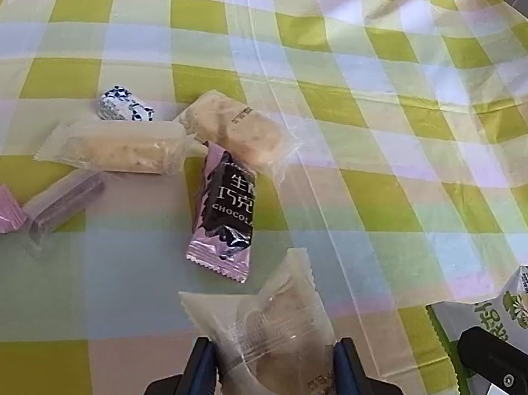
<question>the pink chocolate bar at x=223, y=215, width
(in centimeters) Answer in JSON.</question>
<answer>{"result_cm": 3}</answer>
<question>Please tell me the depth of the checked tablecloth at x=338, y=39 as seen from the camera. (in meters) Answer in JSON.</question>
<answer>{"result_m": 0.38}</answer>
